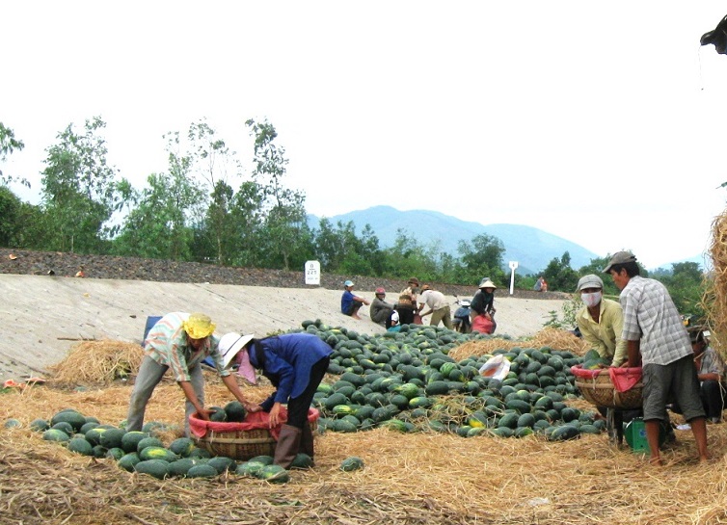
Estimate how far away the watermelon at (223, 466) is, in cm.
643.8
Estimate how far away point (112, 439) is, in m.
6.859
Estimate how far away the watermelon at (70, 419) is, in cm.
761.3
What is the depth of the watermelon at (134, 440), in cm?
678.1
